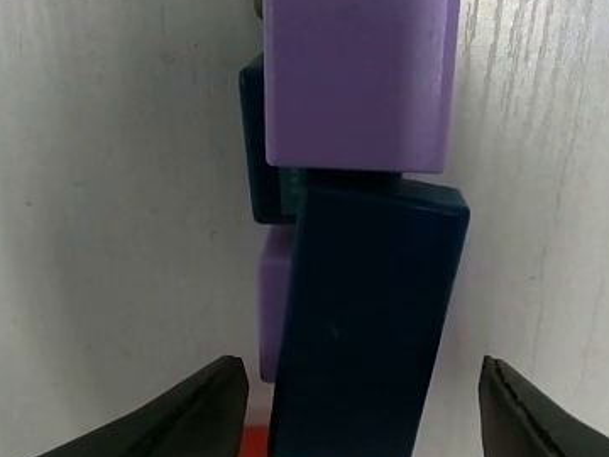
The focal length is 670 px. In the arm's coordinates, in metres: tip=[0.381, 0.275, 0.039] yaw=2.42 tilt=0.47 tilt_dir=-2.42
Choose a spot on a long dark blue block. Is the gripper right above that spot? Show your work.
Long dark blue block: pixel (379, 244)
Spot straight below the gripper: (361, 371)
Offset right in the picture ≈ 0.003 m
Offset up in the picture ≈ 0.037 m
Picture right, in the arm's axes = (cos(yaw), sin(yaw)) = (cos(2.42), sin(2.42)) = (-0.751, 0.661)
Picture up, in the arm's axes = (-sin(yaw), cos(yaw)) = (-0.661, -0.751)
Move = offset right * picture right + offset up * picture up = 0.003 * (-0.751, 0.661) + 0.037 * (-0.661, -0.751) = (-0.027, -0.026) m
Goal = tip + move = (0.381, 0.275) + (-0.027, -0.026) = (0.354, 0.249) m
Distance to move = sqrt((-0.027)^2 + (-0.026)^2) = 0.037 m
Lined up (within 0.02 m)? 0.037 >= 0.02, so no
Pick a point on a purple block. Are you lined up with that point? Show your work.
Purple block: pixel (361, 46)
Spot straight below the gripper: (361, 371)
Offset right in the picture ≈ 0.000 m
Offset up in the picture ≈ 0.069 m
Picture right, in the arm's axes = (cos(yaw), sin(yaw)) = (cos(2.42), sin(2.42)) = (-0.751, 0.661)
Picture up, in the arm's axes = (-sin(yaw), cos(yaw)) = (-0.661, -0.751)
Move = offset right * picture right + offset up * picture up = 0.000 * (-0.751, 0.661) + 0.069 * (-0.661, -0.751) = (-0.046, -0.052) m
Goal = tip + move = (0.381, 0.275) + (-0.046, -0.052) = (0.335, 0.223) m
Distance to move = sqrt((-0.046)^2 + (-0.052)^2) = 0.069 m
Lined up (within 0.02 m)? 0.069 >= 0.02, so no
